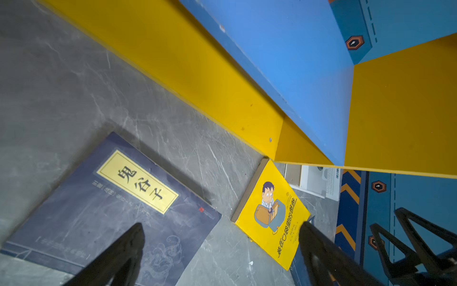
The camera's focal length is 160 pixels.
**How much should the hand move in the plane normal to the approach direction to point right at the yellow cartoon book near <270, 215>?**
0.108 m right; 0.205 m down

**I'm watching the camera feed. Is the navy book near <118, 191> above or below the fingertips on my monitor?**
above

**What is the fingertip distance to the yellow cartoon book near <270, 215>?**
0.295 m

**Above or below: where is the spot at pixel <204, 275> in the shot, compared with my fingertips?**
below

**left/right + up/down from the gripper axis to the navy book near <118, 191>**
0.121 m left; 0.047 m down

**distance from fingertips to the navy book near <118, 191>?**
0.154 m

